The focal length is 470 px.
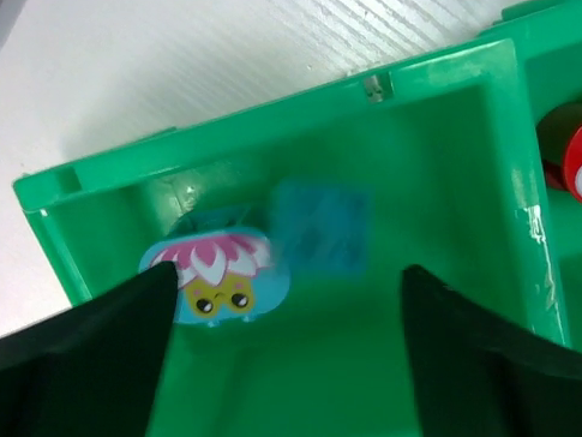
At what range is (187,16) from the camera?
0.190m

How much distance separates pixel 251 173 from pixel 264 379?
8.8 centimetres

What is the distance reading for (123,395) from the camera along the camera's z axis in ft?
0.351

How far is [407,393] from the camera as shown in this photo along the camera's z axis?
0.165 meters

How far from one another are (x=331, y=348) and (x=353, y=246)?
4.7 centimetres

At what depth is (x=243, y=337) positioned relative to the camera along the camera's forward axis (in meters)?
0.228

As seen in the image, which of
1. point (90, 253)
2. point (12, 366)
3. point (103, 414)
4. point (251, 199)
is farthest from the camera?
point (251, 199)

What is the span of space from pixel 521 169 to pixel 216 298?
11.3 cm

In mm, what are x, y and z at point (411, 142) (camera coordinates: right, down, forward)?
(50, -32, 195)

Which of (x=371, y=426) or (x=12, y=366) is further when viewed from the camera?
(x=371, y=426)

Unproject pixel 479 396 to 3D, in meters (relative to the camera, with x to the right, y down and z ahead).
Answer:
(0.033, 0.031, 0.080)

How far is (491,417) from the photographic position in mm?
75

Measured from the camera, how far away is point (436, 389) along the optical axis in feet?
0.351

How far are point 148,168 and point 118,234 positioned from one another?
83 millimetres

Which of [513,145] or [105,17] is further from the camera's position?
[105,17]

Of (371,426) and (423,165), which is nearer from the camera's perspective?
(371,426)

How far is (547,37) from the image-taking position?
0.114m

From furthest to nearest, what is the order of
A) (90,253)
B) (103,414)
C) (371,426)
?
(90,253), (371,426), (103,414)

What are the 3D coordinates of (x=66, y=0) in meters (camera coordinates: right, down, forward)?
(-0.091, -0.089, 0.192)

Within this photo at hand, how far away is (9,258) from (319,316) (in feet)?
0.498

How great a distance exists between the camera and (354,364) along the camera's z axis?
0.190 meters

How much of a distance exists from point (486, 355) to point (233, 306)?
11.3 centimetres

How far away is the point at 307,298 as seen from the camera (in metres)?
0.220
